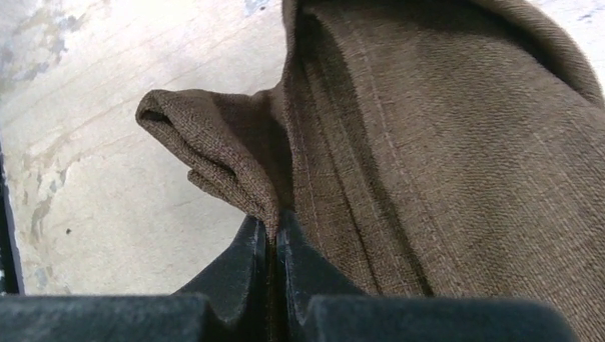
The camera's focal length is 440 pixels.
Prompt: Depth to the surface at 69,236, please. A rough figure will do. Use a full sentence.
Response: In this image, the depth of the surface at 69,236 is roughly 21 centimeters.

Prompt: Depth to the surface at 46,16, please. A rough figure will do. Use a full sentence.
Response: In this image, the depth of the surface at 46,16 is roughly 32 centimeters.

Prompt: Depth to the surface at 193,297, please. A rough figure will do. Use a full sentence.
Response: In this image, the depth of the surface at 193,297 is roughly 3 centimeters.

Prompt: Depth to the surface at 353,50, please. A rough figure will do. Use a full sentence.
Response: In this image, the depth of the surface at 353,50 is roughly 16 centimeters.

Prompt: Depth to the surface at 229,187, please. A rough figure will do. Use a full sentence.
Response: In this image, the depth of the surface at 229,187 is roughly 14 centimeters.

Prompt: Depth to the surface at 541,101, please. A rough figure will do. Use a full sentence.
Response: In this image, the depth of the surface at 541,101 is roughly 14 centimeters.

